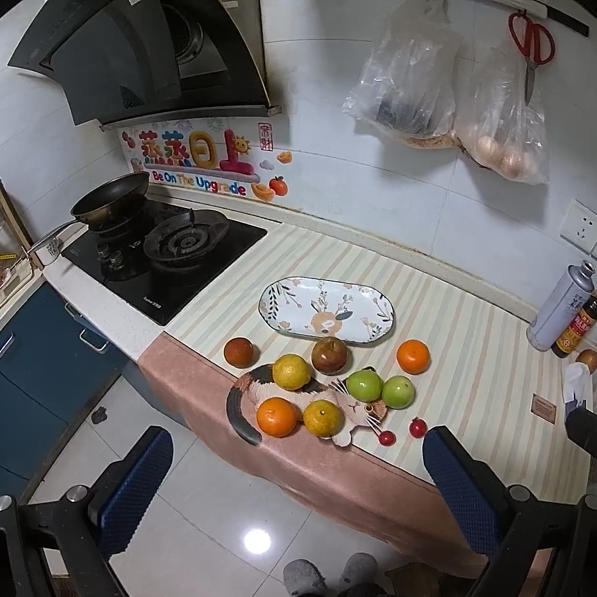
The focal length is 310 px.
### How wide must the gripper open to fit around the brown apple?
2.6 inches wide.

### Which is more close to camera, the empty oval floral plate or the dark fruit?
the dark fruit

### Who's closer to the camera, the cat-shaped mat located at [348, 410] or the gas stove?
The cat-shaped mat is nearer the lens.

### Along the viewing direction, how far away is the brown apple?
Approximately 20.5 inches.

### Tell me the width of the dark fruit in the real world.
Something like 2.5 inches.

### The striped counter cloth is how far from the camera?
Looks like 22.8 inches.

